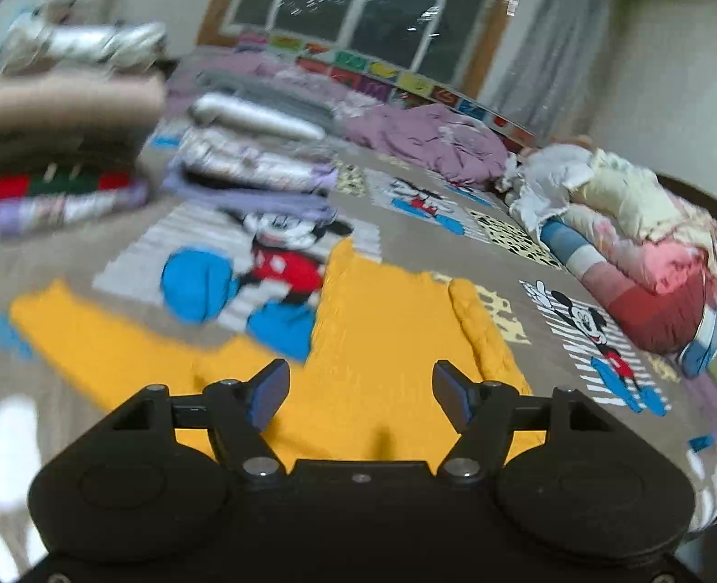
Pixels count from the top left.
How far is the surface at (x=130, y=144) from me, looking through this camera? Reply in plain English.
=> Looking through the camera, the surface at (x=130, y=144) is about 32.4 cm away.
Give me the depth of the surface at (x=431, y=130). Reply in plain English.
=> The camera sees the surface at (x=431, y=130) at a depth of 144.6 cm.
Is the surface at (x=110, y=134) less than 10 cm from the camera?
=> no
